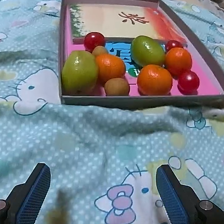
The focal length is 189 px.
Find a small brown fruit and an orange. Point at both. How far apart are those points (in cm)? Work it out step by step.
Small brown fruit: pixel (117, 86), depth ≈ 20.0 cm
Orange: pixel (110, 67), depth ≈ 20.6 cm
Difference across the image ≈ 2.4 cm
Depth difference = 20.6 - 20.0 = 0.6 cm
Total distance = √(difference across the image² + depth difference²) = √(2.4² + 0.6²) = 2.5 cm
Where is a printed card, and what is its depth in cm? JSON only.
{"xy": [124, 19], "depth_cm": 31.5}
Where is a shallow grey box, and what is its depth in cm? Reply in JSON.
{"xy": [139, 100], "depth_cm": 18.7}
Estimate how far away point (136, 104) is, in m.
0.19
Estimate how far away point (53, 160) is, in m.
0.16
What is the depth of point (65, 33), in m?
0.27
